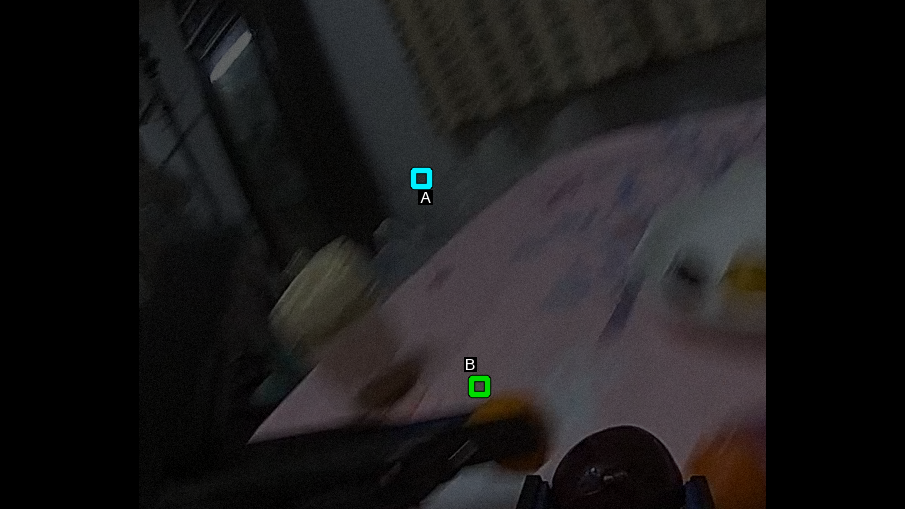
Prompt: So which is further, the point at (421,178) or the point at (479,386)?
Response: I'd go with the point at (421,178).

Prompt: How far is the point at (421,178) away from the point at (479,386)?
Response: About 1.42 meters, straight-line.

